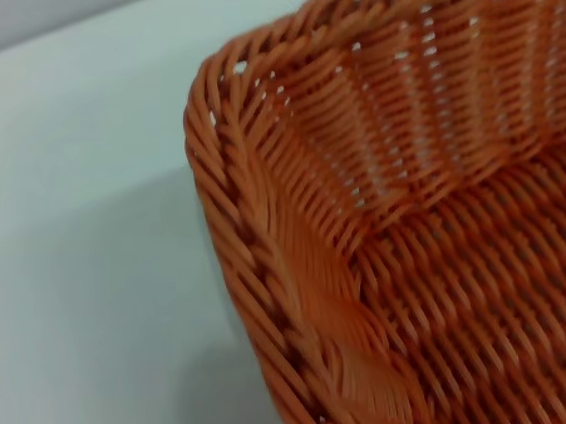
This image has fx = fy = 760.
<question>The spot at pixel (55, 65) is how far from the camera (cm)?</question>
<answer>41.4 cm</answer>
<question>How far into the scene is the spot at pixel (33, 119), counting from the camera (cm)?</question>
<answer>40.0 cm</answer>
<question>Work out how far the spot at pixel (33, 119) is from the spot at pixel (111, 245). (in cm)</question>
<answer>8.9 cm</answer>
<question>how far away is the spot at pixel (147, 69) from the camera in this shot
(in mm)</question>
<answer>407 mm</answer>
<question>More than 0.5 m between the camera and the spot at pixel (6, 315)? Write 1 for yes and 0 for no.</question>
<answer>0</answer>
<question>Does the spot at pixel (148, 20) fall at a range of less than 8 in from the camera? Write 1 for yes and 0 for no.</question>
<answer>0</answer>
